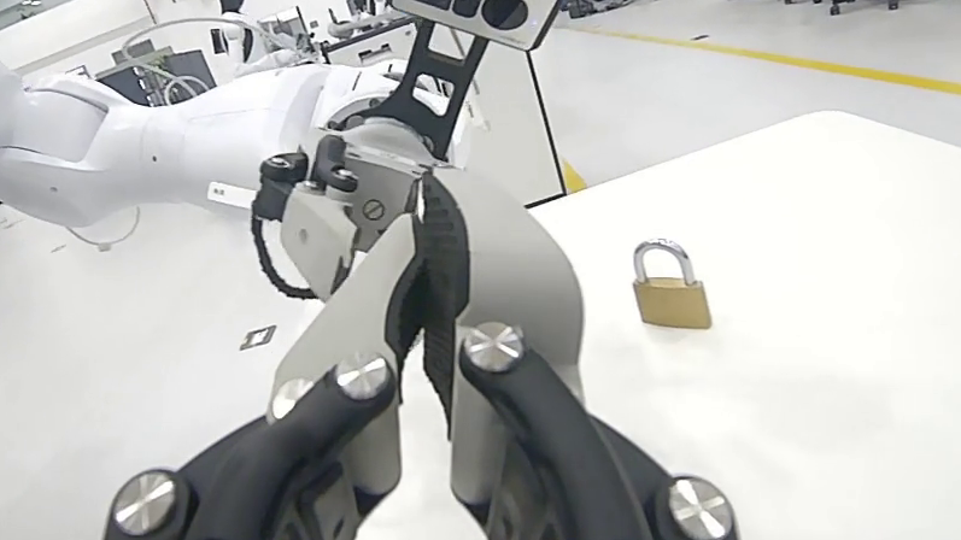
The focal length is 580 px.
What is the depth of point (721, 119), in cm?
284.1
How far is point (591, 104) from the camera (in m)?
3.96
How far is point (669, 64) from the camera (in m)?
4.24
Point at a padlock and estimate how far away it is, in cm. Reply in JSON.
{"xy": [671, 287], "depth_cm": 37.7}
